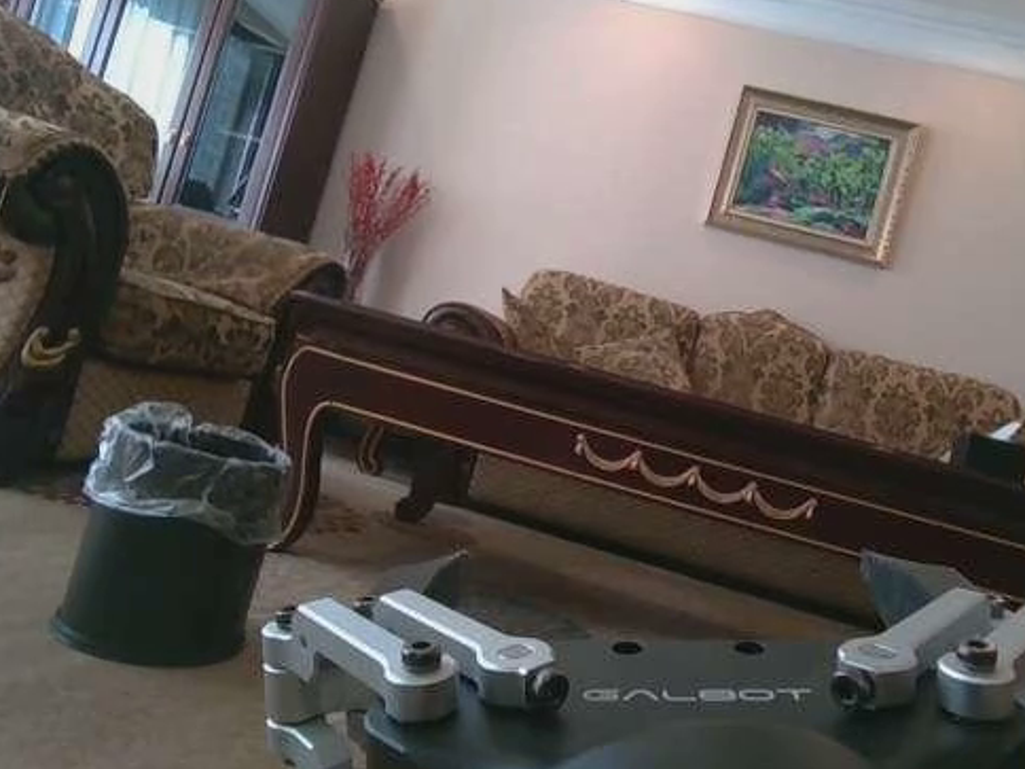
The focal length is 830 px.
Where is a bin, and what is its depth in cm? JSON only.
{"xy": [168, 532], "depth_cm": 96.5}
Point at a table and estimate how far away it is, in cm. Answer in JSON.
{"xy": [680, 460], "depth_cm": 151.1}
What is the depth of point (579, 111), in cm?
372.3
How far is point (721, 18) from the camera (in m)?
3.680
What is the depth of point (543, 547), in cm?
242.8
